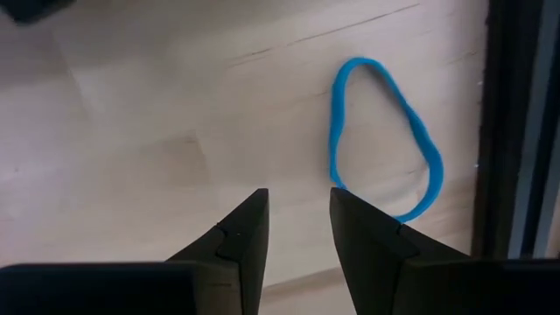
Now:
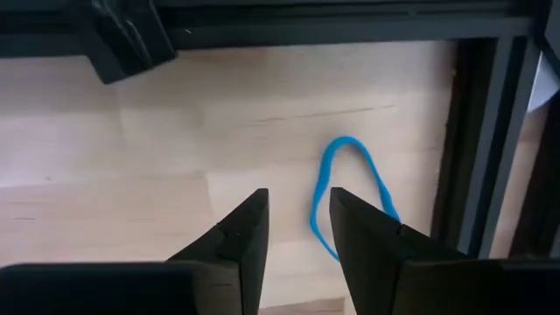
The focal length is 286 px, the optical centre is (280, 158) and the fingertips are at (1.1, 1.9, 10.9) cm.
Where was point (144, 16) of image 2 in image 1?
out of view
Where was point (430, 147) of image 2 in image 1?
[467, 53]
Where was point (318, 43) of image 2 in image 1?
out of view
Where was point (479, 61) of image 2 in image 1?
out of view
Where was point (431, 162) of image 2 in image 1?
[471, 74]
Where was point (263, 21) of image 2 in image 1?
out of view
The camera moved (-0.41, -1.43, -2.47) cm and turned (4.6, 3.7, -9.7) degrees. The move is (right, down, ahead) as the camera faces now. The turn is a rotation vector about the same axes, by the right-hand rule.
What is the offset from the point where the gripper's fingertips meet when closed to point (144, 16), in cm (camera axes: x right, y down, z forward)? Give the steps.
Same point in image 1: out of view, so can't triangulate
Depth by eye ≈ 9.6 cm
Right of the camera = (x - centre x) × depth / focal length = (144 - 280) × 9.6 / 286 = -4.6 cm
Down from the camera = (y - centre y) × depth / focal length = (16 - 158) × 9.6 / 286 = -4.8 cm
From the fingertips = (right, down, depth) - fingertips = (-4.6, -4.8, 9.6) - (1.1, 1.9, 10.9) = (-5.7, -6.7, -1.3) cm
Would the fingertips close on that exact spot? no
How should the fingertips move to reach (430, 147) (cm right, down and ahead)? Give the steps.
Same point in image 1: (467, 53)
Lens distortion: small
With the camera's turn undone = (467, 53) rotated by (-4.6, -3.7, 9.7) degrees = (450, 111)
Disparity in y = 111 - 147 = -36 px
Pixels from centre = 111 - 158 = -47 px
Depth = (focal length × move down - pixels from centre × move ahead) / disparity = (286 × (-1.43) - (-47) × (-2.47)) / (-36) = (-408.98 - 116.09) / (-36) = -525.07 / (-36) = 14.6 cm
Right of the camera = (x - centre x) × depth / focal length = (430 - 280) × 14.6 / 286 = 7.7 cm
Down from the camera = (y - centre y) × depth / focal length = (147 - 158) × 14.6 / 286 = -0.6 cm
From the fingertips = (right, down, depth) - fingertips = (7.7, -0.6, 14.6) - (1.1, 1.9, 10.9) = (6.6, -2.5, 3.7) cm
Would the fingertips close on that exact spot? no
